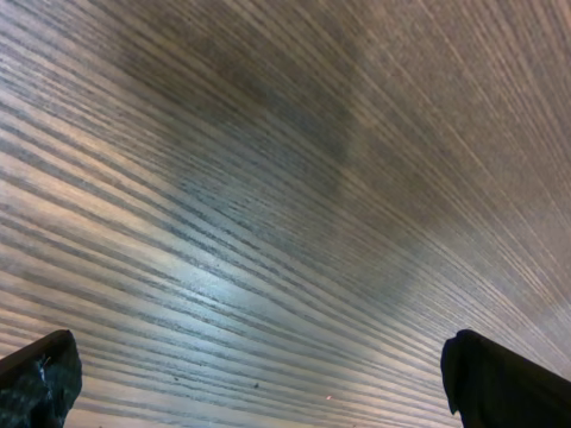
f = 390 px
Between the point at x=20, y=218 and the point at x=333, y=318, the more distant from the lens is the point at x=333, y=318.
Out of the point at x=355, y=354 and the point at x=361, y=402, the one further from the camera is the point at x=361, y=402.
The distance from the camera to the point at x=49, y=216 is 10.9 centimetres.
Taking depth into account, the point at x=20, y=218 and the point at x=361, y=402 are 22.5 centimetres apart.
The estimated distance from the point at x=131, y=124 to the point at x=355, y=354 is 16.8 centimetres.
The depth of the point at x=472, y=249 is 18.8 centimetres.
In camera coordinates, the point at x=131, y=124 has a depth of 10.2 centimetres.
